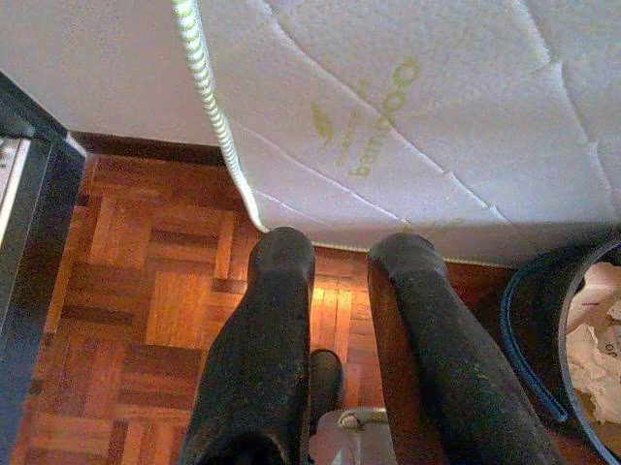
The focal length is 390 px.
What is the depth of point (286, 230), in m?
0.098
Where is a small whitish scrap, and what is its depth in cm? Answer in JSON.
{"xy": [594, 370], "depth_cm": 52.9}
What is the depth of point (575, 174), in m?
0.344
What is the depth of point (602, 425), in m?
0.497
